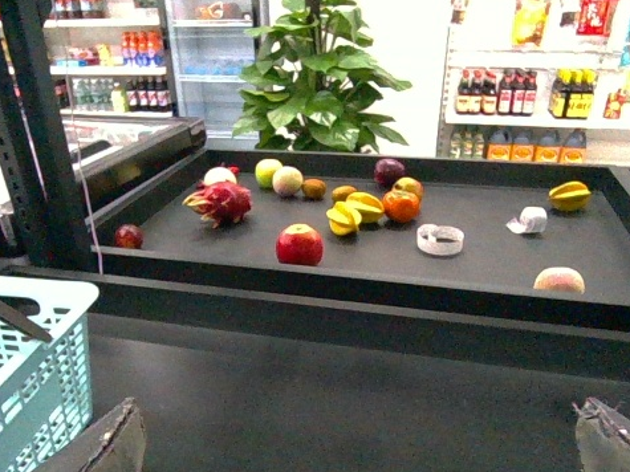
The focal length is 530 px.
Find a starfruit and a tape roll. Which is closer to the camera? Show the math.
Starfruit: pixel (568, 196), depth ≈ 129.2 cm
Tape roll: pixel (435, 240), depth ≈ 115.0 cm
Comparison: 115.0 < 129.2
Closer: tape roll
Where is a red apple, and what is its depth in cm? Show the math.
Location: (297, 243)
Edge pixels: (276, 245), (322, 245)
Span in pixels = 322 − 276 = 46 px
Actual span ≈ 9.4 cm
Depth = focal length × actual span ÷ span in pixels = 530 × 9.4 ÷ 46 = 108.3 cm
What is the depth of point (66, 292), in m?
0.595
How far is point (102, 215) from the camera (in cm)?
118.5
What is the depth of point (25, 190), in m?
0.876
